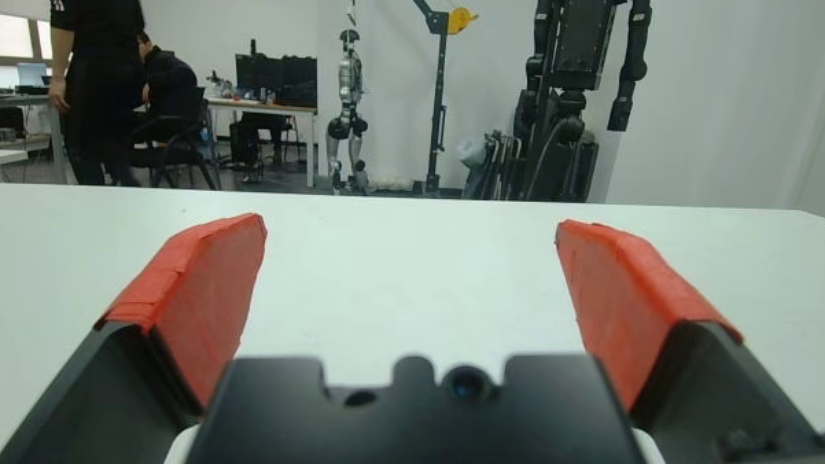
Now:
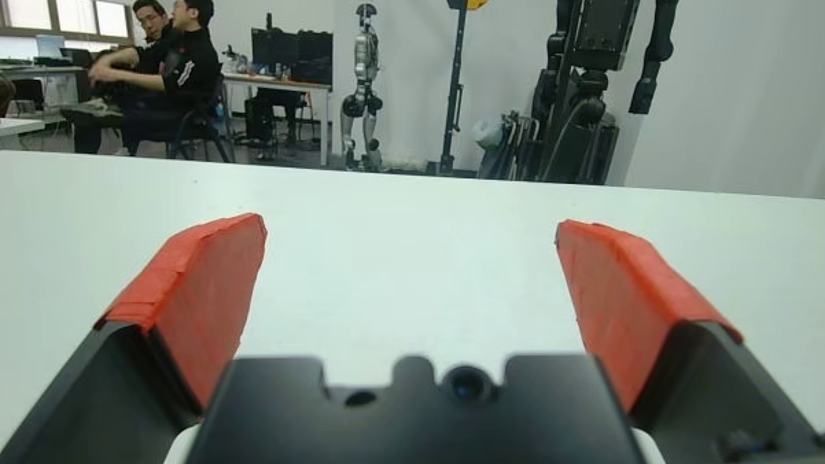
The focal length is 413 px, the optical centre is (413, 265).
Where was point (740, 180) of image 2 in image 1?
[717, 192]
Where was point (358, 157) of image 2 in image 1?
[345, 178]
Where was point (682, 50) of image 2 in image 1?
[655, 69]
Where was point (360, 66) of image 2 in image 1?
[344, 90]
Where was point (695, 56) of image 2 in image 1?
[668, 76]
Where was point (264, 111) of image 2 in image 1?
[249, 135]
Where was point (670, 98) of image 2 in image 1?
[646, 115]
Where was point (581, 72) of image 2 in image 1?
[559, 92]
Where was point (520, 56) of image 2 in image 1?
[501, 79]
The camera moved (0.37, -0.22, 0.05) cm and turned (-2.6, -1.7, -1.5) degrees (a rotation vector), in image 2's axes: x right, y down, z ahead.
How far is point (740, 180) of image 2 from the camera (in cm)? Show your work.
In image 1: (717, 192)
Lens distortion: small
With the camera's turn undone = (717, 192) rotated by (2.6, 1.7, 1.5) degrees = (741, 179)
Shift in x = 741 - 740 = 1 px, too small to triangulate
Depth by eye ~ 224.9 cm
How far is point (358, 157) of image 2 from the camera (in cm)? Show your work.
In image 1: (345, 178)
Lens distortion: small
With the camera's turn undone = (345, 178) rotated by (2.6, 1.7, 1.5) degrees = (359, 157)
Shift in x = 359 - 358 = 1 px, too small to triangulate
Depth by eye ~ 231.0 cm
